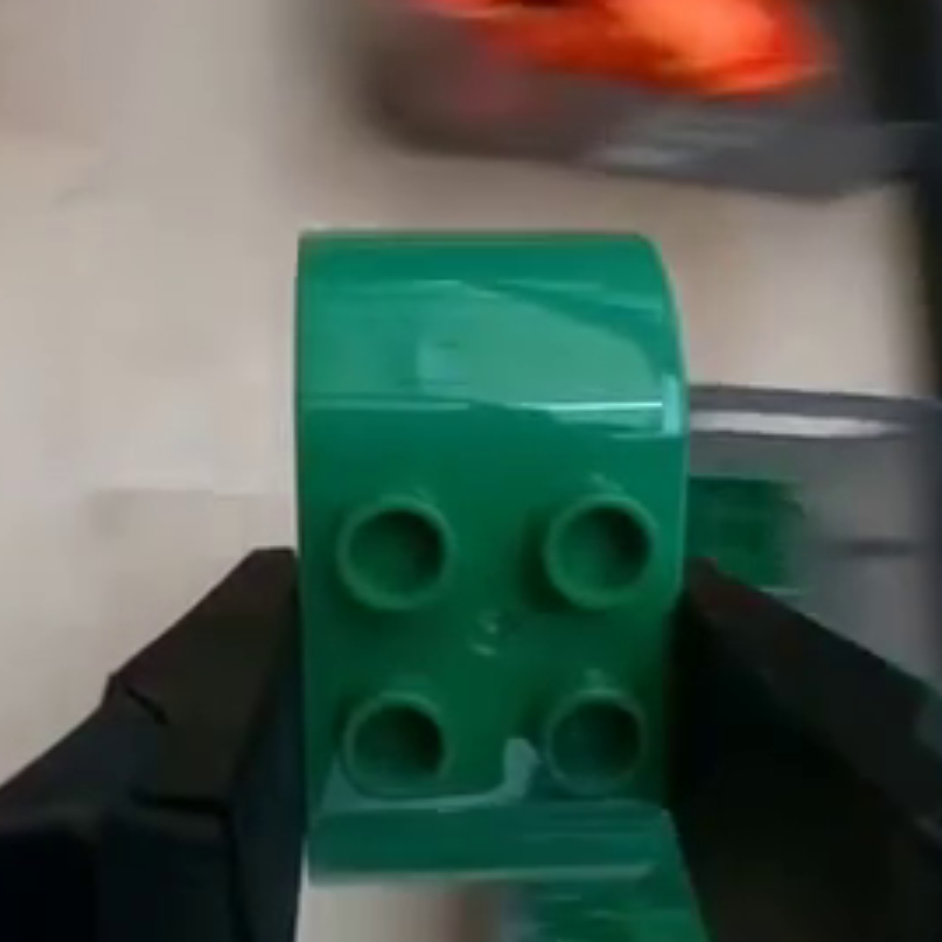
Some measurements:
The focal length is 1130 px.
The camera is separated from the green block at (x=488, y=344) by ninety-four millimetres.
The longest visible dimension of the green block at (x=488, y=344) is forty-nine millimetres.
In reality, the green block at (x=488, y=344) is thirty-one millimetres wide.
